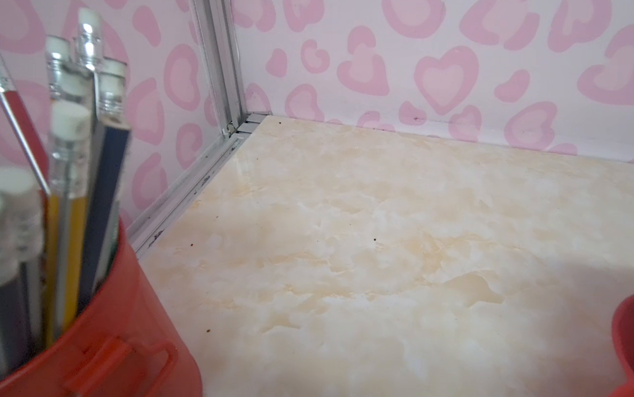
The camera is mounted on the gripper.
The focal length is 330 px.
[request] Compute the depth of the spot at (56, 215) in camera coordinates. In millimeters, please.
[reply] 81 mm
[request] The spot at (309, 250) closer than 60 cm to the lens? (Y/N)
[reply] Y
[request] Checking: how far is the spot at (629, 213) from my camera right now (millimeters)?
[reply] 300 mm
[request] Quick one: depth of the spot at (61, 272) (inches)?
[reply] 3.5 in
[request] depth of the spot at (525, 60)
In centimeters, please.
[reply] 37.6 cm
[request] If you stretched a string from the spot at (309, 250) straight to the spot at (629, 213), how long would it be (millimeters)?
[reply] 307 mm
